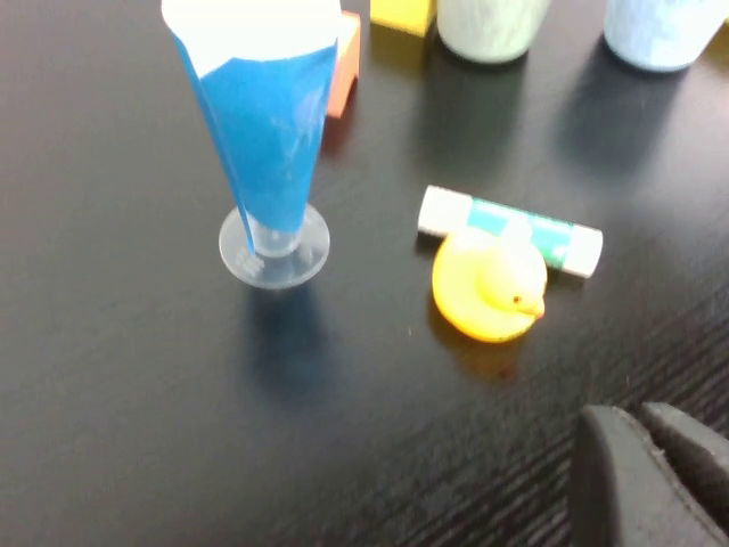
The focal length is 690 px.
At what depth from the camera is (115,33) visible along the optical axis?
428mm

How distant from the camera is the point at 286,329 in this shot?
1.011ft

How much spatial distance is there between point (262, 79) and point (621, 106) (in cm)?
26.8

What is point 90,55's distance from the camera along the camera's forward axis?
41.3 cm

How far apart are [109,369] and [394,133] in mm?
197

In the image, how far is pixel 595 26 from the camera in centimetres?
45.9

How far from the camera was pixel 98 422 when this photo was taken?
0.28 meters

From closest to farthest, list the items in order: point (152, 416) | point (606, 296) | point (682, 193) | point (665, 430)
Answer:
point (665, 430) < point (152, 416) < point (606, 296) < point (682, 193)

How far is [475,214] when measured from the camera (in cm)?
32.9

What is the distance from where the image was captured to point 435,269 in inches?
12.45

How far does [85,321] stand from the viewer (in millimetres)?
305

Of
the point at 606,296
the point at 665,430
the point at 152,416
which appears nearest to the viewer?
the point at 665,430

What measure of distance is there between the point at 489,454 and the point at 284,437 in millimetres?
82

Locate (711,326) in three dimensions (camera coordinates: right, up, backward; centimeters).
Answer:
(15.9, -2.1, -32.2)

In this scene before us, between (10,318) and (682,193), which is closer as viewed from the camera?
(10,318)

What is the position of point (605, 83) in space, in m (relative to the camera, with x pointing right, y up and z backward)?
(0.144, 0.120, -0.424)

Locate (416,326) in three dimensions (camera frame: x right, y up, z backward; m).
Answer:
(0.022, -0.021, -0.313)

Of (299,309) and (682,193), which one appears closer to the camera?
(299,309)

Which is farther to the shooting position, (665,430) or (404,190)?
(404,190)

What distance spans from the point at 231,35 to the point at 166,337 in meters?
0.14

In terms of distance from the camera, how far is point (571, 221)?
1.168 ft

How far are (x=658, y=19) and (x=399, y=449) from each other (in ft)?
0.95

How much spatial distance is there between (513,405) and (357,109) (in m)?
0.20
